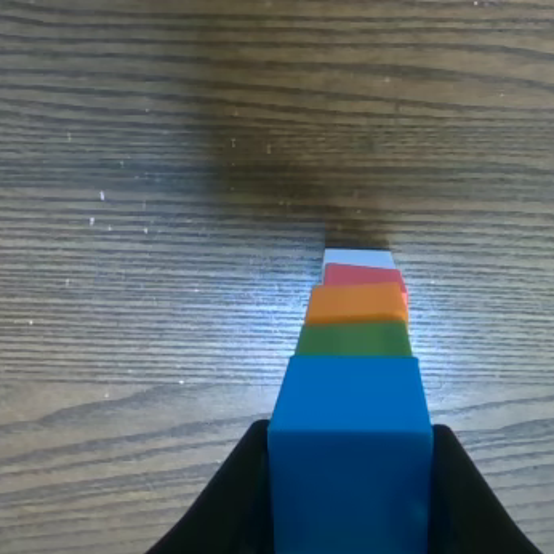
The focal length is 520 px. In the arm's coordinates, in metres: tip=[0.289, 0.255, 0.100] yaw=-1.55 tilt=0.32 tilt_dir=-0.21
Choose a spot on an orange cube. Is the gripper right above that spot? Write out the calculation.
Orange cube: pixel (356, 301)
Spot straight below the gripper: (353, 448)
Offset right in the picture ~ 0.001 m
Offset up in the picture ~ 0.014 m
Picture right, in the arm's axes = (cos(yaw), sin(yaw)) = (cos(-1.55), sin(-1.55)) = (0.021, -1.000)
Picture up, in the arm's axes = (-sin(yaw), cos(yaw)) = (1.000, 0.021)
Move = offset right * picture right + offset up * picture up = 0.001 * (0.021, -1.000) + 0.014 * (1.000, 0.021) = (0.014, -0.001) m
New position = tip + move = (0.289, 0.255) + (0.014, -0.001) = (0.303, 0.254) m
Distance to move = sqrt(0.014**2 + (-0.001)**2) = 0.014 m
Lined up (within 0.02 m)? 0.014 < 0.02, so yes
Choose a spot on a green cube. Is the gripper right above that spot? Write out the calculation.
Green cube: pixel (353, 338)
Spot straight below the gripper: (353, 448)
Offset right in the picture ~ 0.000 m
Offset up in the picture ~ 0.012 m
Picture right, in the arm's axes = (cos(yaw), sin(yaw)) = (cos(-1.55), sin(-1.55)) = (0.021, -1.000)
Picture up, in the arm's axes = (-sin(yaw), cos(yaw)) = (1.000, 0.021)
Move = offset right * picture right + offset up * picture up = 0.000 * (0.021, -1.000) + 0.012 * (1.000, 0.021) = (0.012, 0.000) m
New position = tip + move = (0.289, 0.255) + (0.012, 0.000) = (0.301, 0.255) m
Distance to move = sqrt(0.012**2 + 0.000**2) = 0.012 m
Lined up (within 0.02 m)? 0.012 < 0.02, so yes
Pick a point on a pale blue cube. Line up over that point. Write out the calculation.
Pale blue cube: pixel (357, 255)
Spot straight below the gripper: (353, 448)
Offset right in the picture ~ 0.002 m
Offset up in the picture ~ 0.014 m
Picture right, in the arm's axes = (cos(yaw), sin(yaw)) = (cos(-1.55), sin(-1.55)) = (0.021, -1.000)
Picture up, in the arm's axes = (-sin(yaw), cos(yaw)) = (1.000, 0.021)
Move = offset right * picture right + offset up * picture up = 0.002 * (0.021, -1.000) + 0.014 * (1.000, 0.021) = (0.014, -0.002) m
New position = tip + move = (0.289, 0.255) + (0.014, -0.002) = (0.303, 0.253) m
Distance to move = sqrt(0.014**2 + (-0.002)**2) = 0.014 m
Already lined up (within 0.02 m)? 0.014 < 0.02, so yes
